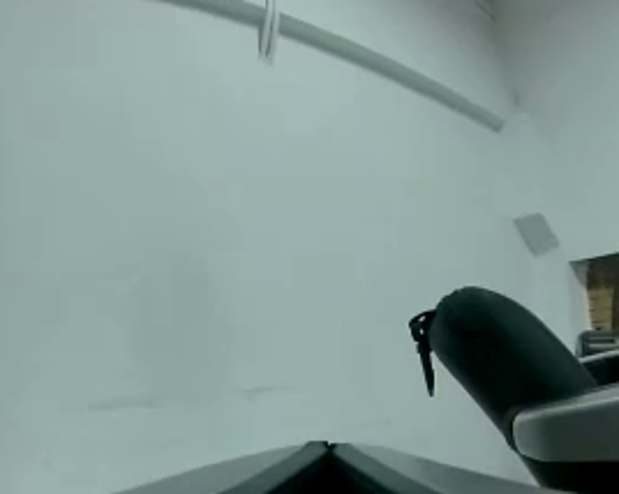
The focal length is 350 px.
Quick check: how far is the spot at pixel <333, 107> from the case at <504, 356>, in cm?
103.1 centimeters

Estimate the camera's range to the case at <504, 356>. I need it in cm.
15.4 centimeters

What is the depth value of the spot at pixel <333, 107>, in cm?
106.0 centimeters

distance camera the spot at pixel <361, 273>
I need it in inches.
37.5 inches

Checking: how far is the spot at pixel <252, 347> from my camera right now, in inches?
29.8 inches

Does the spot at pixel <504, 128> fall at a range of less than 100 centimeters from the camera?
no

